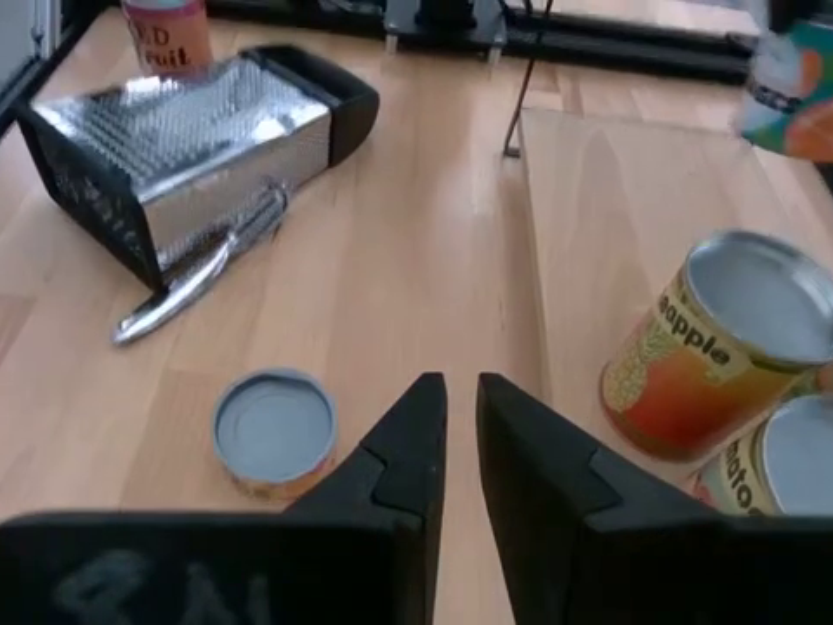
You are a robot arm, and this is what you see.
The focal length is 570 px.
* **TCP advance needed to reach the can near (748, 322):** 0.115 meters
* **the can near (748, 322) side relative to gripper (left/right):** right
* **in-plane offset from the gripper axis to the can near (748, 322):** right 0.127 meters, down 0.027 meters
